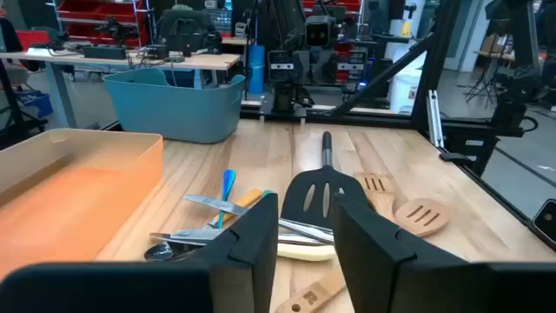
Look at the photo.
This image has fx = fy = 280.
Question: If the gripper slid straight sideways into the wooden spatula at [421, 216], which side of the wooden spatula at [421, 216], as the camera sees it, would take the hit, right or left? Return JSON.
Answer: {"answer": "left"}

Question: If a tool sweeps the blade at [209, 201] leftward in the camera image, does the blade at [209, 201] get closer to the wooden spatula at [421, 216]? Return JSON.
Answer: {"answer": "no"}

